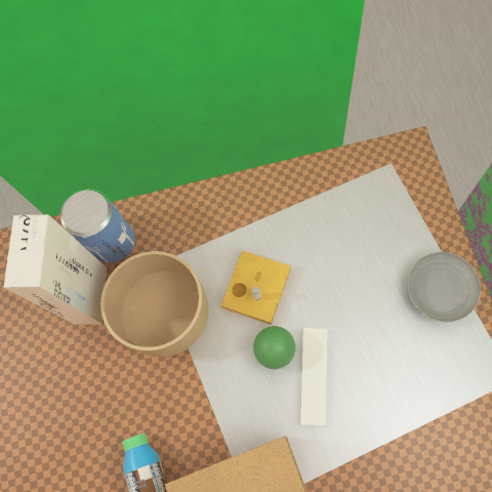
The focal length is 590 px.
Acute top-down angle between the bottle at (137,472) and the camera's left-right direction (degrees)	70
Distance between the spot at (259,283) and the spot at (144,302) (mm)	166
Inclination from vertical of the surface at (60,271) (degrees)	0
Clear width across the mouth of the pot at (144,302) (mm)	122
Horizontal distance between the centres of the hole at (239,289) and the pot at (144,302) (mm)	110
